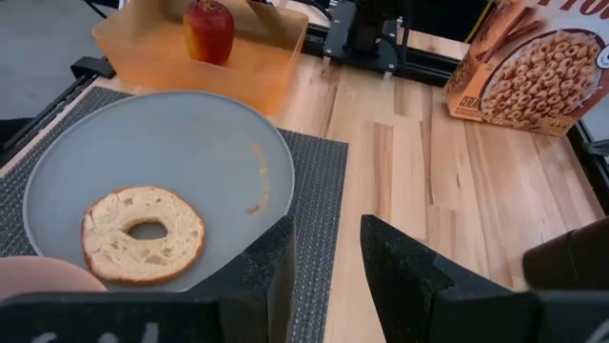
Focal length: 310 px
- which direction should the robot hand go, and how much, to face the orange tray near (258, 67) straight on
No need to be exact.
- Left 82 millimeters and up 42 millimeters.
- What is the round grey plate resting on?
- The plate is resting on a dark woven placemat.
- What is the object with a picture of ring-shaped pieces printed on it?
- It is a box of cereal.
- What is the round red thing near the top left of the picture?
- An apple.
